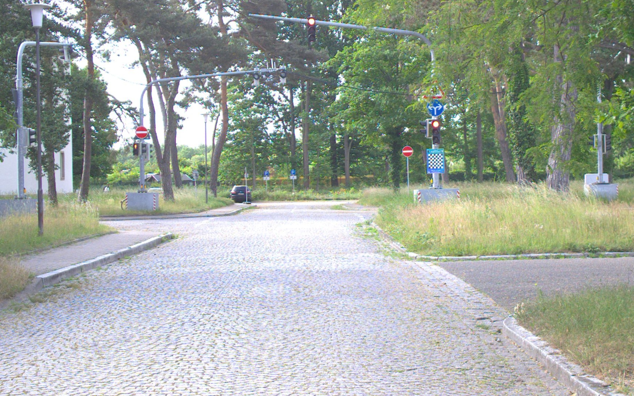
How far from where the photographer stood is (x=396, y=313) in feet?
47.2

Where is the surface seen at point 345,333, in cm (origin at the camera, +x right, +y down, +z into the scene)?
(28, 134, 1244)

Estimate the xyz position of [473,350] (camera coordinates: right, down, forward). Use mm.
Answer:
(1429, 1385, 11399)

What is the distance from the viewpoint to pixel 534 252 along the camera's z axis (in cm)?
2379

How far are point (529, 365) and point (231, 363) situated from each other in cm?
254

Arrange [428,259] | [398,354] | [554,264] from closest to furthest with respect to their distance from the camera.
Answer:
[398,354], [554,264], [428,259]

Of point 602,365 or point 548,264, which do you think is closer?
point 602,365

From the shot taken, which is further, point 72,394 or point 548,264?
point 548,264

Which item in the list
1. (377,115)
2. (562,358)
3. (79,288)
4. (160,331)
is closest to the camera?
(562,358)

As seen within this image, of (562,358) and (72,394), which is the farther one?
(562,358)

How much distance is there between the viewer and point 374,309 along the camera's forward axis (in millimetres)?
14691

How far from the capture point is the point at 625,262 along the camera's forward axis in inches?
863

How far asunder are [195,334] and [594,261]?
11768 millimetres

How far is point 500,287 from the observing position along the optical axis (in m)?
17.6

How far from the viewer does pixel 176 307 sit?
49.6 feet

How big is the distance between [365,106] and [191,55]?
14.9 m

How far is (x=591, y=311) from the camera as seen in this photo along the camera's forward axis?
1185 centimetres

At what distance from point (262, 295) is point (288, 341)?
4598 millimetres

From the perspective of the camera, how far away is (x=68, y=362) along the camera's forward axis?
10737 mm

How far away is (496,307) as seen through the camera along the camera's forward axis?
50.9 feet

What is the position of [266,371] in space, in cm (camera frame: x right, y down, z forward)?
(-40, 138, 1001)

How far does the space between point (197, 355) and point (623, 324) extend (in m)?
3.65

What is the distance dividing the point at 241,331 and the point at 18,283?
586 centimetres
